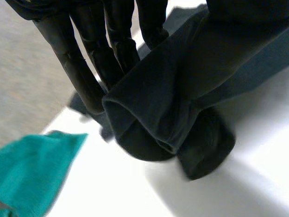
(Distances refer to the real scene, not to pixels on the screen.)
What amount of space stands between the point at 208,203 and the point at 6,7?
0.755 m

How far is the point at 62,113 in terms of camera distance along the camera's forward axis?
27.92 inches

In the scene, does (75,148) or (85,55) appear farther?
(85,55)

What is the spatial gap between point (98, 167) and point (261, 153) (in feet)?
0.836

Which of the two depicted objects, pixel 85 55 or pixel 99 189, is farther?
pixel 85 55

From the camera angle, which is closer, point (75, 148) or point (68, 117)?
point (75, 148)

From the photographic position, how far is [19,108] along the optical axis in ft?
2.132

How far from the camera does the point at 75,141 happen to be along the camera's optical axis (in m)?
0.404

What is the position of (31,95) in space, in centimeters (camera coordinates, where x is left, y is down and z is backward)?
(41.0, -4.8, -65.9)

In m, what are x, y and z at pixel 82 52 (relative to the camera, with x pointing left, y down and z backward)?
(0.243, -0.220, -0.710)

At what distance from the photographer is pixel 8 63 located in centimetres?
60.4

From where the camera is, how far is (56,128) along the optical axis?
0.611 meters

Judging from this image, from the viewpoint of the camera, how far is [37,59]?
0.642 m

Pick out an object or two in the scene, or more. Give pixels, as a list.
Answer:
- dark cloth [168, 95]
- green cloth [29, 174]

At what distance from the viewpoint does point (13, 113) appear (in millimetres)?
644

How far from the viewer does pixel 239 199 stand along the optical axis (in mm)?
202

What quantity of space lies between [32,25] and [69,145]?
1.553 feet

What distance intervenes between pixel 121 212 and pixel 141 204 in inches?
1.25
